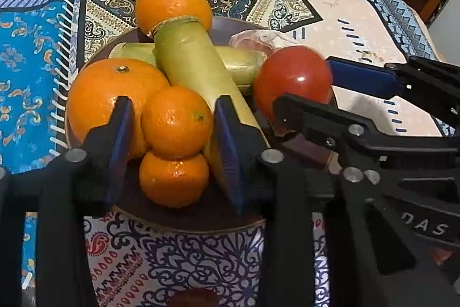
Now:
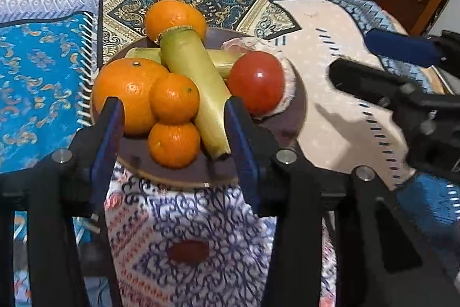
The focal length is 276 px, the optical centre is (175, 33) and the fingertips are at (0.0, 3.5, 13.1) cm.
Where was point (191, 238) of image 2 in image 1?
[195, 285]
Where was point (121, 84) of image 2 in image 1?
[104, 95]
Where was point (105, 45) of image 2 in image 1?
[87, 38]
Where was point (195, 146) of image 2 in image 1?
[203, 181]
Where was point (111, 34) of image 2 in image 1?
[94, 25]
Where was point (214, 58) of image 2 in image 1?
[225, 58]
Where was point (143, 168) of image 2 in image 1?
[133, 209]
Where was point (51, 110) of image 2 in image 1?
[17, 125]
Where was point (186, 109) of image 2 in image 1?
[193, 141]
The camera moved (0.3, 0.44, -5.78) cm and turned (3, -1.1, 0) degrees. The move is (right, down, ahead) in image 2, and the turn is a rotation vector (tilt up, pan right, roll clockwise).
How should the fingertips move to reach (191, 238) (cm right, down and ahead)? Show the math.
In image 1: (195, 285)
Lens distortion: too large to triangulate
Depth by eye ≈ 16.1 cm
Right of the camera ≈ 1.1 cm
Down from the camera ≈ 15.0 cm
From the fingertips = (right, down, depth) - fingertips = (1.1, 15.0, 16.1) - (0.0, 3.5, 13.1) = (1.1, 11.5, 3.0) cm
Between the fingers? no
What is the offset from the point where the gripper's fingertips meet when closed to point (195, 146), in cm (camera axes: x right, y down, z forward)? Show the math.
In image 1: (203, 181)
Lens distortion: too large to triangulate
Depth by eye ≈ 17.9 cm
Right of the camera ≈ 1.4 cm
Down from the camera ≈ 7.7 cm
From the fingertips = (right, down, depth) - fingertips = (1.4, 7.7, 17.9) - (0.0, 3.5, 13.1) = (1.4, 4.2, 4.8) cm
Between the fingers? no
